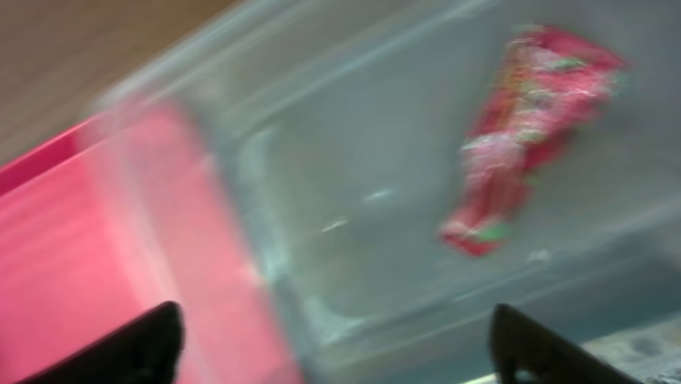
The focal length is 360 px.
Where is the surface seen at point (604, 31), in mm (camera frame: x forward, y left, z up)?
(203, -150, 91)

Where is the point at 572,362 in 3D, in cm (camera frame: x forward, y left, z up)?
(6.5, -4.2, -3.1)

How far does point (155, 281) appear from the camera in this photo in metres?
0.281

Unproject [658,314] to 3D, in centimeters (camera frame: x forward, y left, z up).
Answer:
(20.7, -18.2, -7.0)

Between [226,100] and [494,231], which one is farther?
[226,100]

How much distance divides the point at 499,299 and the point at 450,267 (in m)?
0.035

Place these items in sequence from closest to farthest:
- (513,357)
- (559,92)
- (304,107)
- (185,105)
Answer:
(513,357), (559,92), (304,107), (185,105)

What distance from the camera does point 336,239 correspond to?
24.7 centimetres

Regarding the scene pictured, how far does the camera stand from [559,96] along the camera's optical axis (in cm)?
20.8

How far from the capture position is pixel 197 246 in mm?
272

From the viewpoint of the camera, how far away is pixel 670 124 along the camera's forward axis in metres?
0.201

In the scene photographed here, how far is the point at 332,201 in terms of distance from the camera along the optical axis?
247 mm

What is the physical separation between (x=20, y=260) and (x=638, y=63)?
1.571 feet

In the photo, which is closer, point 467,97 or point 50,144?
point 467,97

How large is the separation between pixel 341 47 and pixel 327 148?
0.232ft

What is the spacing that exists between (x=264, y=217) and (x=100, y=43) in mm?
201

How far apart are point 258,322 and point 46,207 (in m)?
0.210

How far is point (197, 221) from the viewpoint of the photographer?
0.271m

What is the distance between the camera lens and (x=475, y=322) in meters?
0.229

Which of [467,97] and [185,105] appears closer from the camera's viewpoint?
[467,97]

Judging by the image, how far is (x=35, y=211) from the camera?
302mm

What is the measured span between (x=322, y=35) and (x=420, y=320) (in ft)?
0.665

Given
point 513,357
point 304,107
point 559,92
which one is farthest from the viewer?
point 304,107
